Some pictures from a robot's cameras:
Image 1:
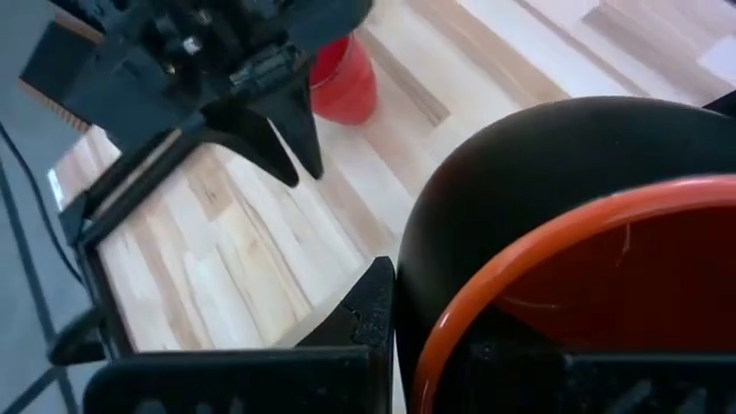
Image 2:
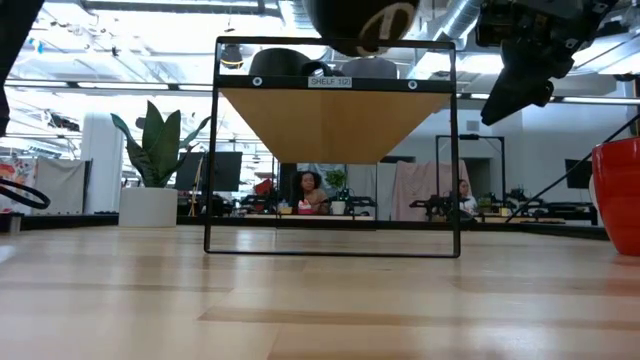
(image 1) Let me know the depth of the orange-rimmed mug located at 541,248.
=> The depth of the orange-rimmed mug located at 541,248 is 6.0 centimetres.
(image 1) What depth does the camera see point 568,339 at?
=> The photo places point 568,339 at a depth of 12.7 centimetres.
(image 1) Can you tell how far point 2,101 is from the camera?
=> The depth of point 2,101 is 220.4 centimetres.
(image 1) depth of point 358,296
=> The photo places point 358,296 at a depth of 7.9 centimetres.
